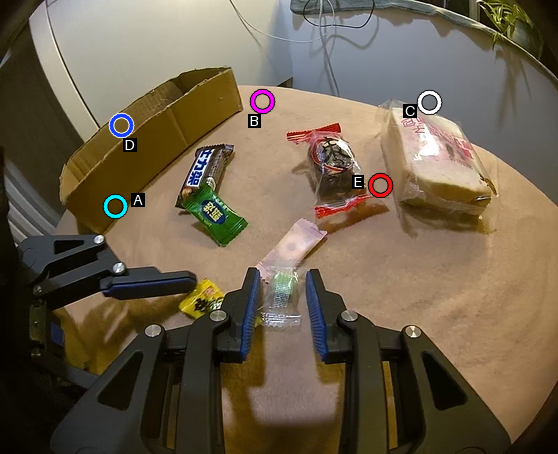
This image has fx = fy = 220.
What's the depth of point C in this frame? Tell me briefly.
Maybe 17.1 inches.
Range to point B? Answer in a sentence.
The depth is 10.6 inches.
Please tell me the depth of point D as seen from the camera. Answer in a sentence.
The camera is 10.2 inches from point D.
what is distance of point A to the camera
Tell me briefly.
About 7.2 inches.
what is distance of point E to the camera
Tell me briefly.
About 6.1 inches from the camera.
